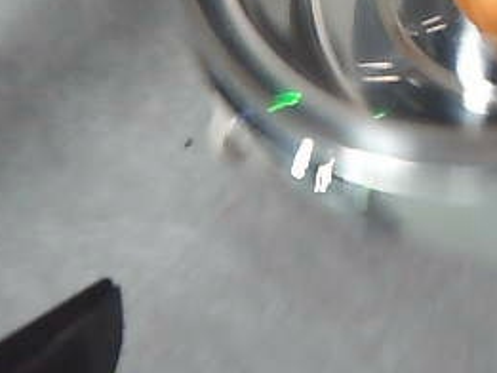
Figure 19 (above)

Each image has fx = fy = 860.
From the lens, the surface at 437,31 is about 33.9 centimeters away.
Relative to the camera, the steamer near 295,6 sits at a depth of 32.7 centimeters.
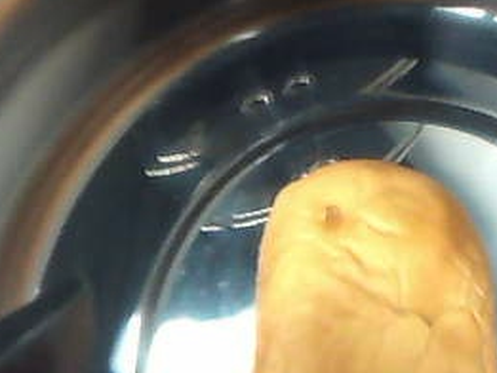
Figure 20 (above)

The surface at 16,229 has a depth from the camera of 18.9 centimeters.
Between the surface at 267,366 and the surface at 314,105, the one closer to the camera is the surface at 267,366.
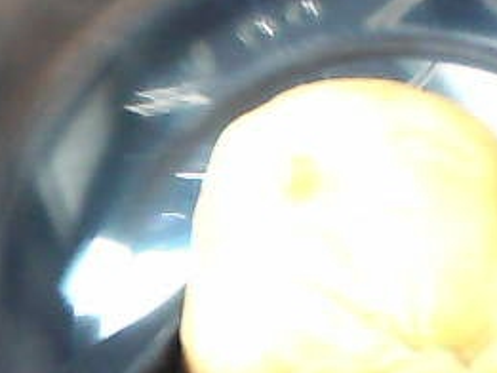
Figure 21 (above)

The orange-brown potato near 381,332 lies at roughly 9.2 centimeters from the camera.
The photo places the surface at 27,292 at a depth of 17.8 centimeters.
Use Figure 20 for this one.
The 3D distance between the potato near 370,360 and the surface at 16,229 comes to 7.9 centimeters.
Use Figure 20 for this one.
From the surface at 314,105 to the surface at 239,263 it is 4.4 centimeters.
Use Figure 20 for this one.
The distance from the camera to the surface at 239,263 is 22.2 centimeters.
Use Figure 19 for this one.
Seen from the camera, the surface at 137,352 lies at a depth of 41.8 centimeters.
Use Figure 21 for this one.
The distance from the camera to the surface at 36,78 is 16.0 centimeters.
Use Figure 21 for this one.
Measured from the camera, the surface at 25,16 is 15.1 centimeters away.
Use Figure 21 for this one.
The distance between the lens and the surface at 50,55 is 15.9 centimeters.
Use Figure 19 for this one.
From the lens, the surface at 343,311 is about 37.8 centimeters away.
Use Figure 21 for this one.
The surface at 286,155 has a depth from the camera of 10.1 centimeters.
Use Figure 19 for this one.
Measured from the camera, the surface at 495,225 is 25.8 centimeters away.
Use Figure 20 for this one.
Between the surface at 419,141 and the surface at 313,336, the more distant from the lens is the surface at 419,141.
